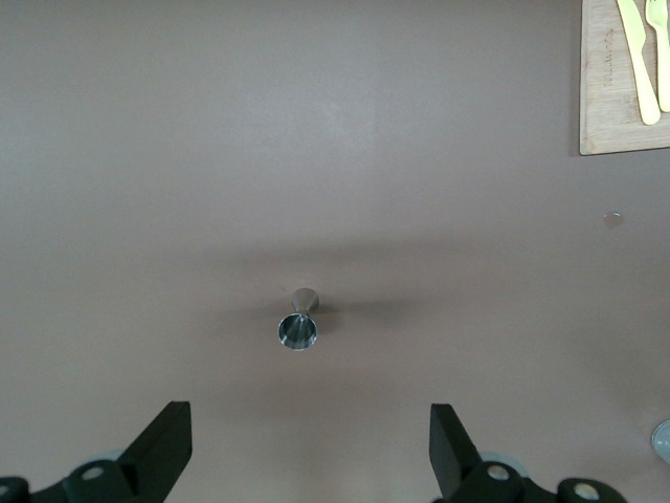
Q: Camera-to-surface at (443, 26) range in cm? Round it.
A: 51
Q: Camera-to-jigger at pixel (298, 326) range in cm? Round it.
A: 50
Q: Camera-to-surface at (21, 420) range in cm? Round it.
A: 64
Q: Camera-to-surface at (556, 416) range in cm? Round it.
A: 65
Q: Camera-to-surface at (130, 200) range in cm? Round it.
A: 56
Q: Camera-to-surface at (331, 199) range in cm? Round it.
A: 56
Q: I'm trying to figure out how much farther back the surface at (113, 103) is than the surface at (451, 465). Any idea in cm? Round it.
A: 41
